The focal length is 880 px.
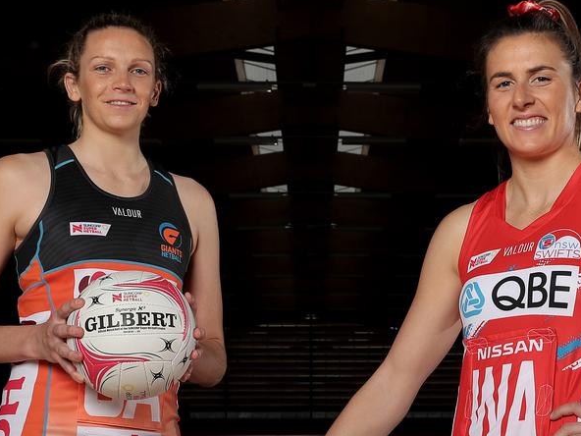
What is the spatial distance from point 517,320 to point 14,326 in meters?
1.05

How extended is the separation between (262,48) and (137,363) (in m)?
6.95

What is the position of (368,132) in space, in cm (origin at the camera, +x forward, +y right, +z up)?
(959, 85, 94)

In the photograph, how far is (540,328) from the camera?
1.69 metres

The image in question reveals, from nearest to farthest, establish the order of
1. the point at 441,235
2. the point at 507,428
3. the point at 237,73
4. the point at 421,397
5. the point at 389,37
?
the point at 507,428
the point at 441,235
the point at 389,37
the point at 237,73
the point at 421,397

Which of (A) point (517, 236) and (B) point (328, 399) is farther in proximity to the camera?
(B) point (328, 399)

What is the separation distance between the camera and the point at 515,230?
1852mm

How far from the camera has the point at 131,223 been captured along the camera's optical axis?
201 cm

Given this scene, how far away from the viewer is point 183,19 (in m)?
7.66

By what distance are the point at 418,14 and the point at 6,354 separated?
21.3 feet

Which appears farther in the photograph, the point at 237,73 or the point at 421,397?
the point at 421,397

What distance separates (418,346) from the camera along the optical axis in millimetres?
2026

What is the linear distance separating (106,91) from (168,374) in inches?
26.1

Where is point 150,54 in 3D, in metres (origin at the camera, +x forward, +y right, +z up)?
(2.12, -0.34, 0.39)

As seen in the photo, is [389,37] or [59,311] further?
[389,37]

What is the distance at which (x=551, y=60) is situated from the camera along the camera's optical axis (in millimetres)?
1867

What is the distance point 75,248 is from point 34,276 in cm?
10

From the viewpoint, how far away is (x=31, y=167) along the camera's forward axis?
1.95m

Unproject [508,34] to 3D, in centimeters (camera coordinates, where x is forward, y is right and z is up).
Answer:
(195, 49, 41)

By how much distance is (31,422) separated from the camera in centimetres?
184

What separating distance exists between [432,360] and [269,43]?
20.1 feet

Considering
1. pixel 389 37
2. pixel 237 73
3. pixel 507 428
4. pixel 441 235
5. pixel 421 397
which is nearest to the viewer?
pixel 507 428

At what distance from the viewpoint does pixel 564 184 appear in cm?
184
